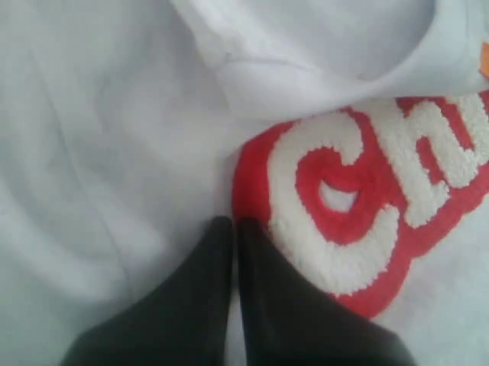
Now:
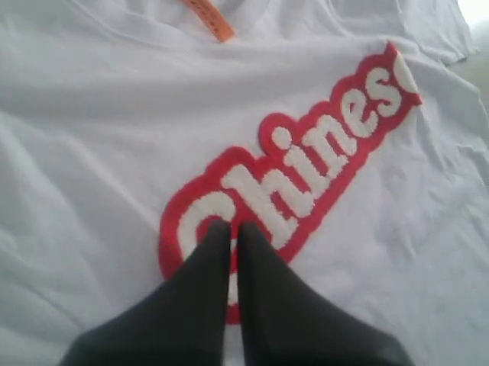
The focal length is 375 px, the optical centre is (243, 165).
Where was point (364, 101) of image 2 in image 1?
out of view
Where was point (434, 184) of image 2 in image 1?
out of view
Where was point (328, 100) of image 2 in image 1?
out of view
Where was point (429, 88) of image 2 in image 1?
out of view
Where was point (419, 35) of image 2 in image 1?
out of view
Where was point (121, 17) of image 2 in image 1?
out of view
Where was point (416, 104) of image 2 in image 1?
out of view
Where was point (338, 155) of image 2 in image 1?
out of view
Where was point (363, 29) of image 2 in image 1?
out of view
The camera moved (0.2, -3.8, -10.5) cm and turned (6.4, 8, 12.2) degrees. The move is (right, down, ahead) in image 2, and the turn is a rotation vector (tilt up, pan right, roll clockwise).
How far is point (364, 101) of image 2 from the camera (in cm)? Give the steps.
In image 1: out of view, so can't triangulate
Estimated depth ≈ 33.0 cm
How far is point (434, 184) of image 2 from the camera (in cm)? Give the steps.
In image 1: out of view, so can't triangulate
Estimated depth ≈ 36.1 cm
